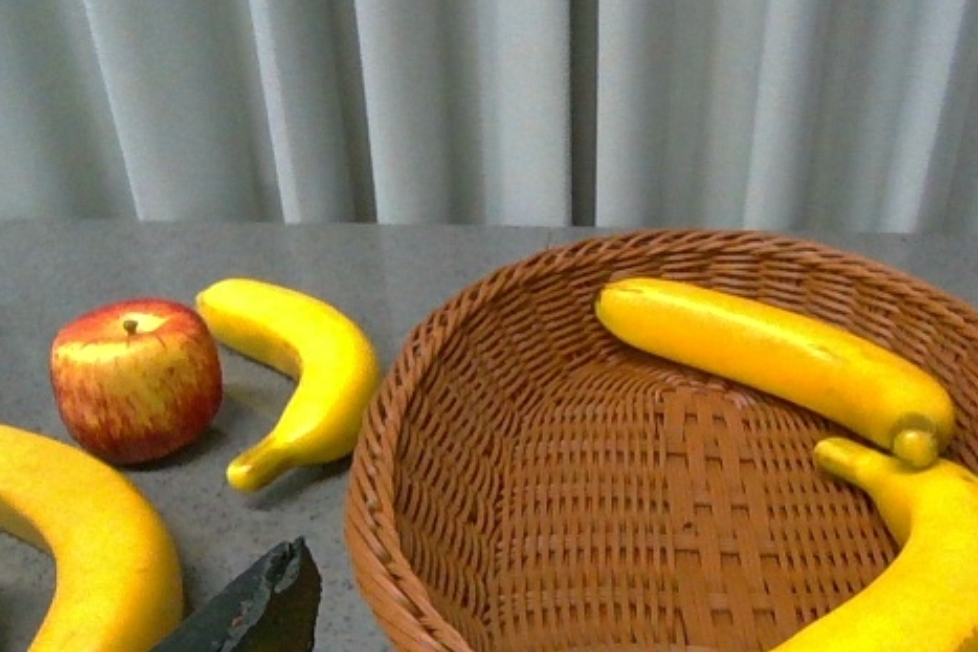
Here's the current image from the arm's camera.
Q1. Keeping the gripper still, would the apple near column 135, row 365 need to go left to be in line with it? Yes or no?
A1. no

Q2. Relative to where the apple near column 135, row 365 is in the frame, is the yellow banana near column 32, row 485 up or down?
A2. down

Q3. In the frame, is the yellow banana near column 32, row 485 left or right of the gripper jaws?
A3. left

Q4. Assess: does a 10 centimeters forward motion of the gripper leave the fingertips short of the apple near column 135, row 365? Yes or no?
A4. yes

